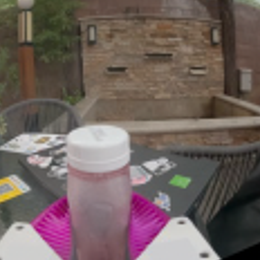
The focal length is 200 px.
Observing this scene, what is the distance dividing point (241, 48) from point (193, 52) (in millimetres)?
974

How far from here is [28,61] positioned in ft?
7.113

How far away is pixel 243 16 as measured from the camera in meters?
2.723

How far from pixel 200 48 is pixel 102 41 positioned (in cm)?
172.2

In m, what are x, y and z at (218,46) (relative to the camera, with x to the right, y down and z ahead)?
(1.676, -1.468, 3.070)

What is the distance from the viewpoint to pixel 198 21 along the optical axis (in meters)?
2.926

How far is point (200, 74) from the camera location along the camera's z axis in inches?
126.55

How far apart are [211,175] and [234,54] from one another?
11.191 feet

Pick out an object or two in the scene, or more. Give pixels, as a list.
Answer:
- yellow card (3,191)
- bottle (99,207)

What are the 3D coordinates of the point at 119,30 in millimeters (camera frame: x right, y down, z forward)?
(-122, -1622, 2911)

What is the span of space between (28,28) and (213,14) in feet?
10.306

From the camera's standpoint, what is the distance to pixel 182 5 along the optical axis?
2837 millimetres

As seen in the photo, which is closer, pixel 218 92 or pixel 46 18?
pixel 46 18

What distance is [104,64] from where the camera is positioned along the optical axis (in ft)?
10.065

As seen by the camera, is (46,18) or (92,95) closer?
(46,18)

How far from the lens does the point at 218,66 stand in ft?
10.421

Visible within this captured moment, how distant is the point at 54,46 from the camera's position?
8.057 feet
